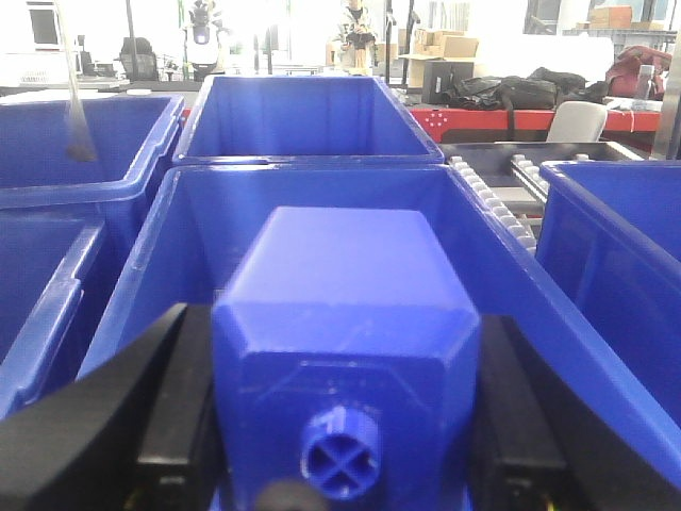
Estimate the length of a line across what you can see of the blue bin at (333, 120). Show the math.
Real size ~ 33.2 cm
Edges: (187, 120), (414, 120)
Size in pixels = 414 - 187 = 227 px
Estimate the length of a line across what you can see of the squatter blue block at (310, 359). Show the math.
Real size ~ 4.1 cm
Edges: (214, 359), (476, 359)
Size in pixels = 476 - 214 = 262 px
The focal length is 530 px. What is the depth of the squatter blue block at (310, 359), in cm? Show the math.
Depth = focal length * real size / size in pixels = 530 * 4.1 / 262 = 8.3 cm
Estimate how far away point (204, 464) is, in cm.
8.3
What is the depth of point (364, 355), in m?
0.076
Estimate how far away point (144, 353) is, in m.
0.091
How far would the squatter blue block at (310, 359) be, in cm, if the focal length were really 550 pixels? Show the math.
Depth = focal length * real size / size in pixels = 550 * 4.1 / 262 = 8.6 cm
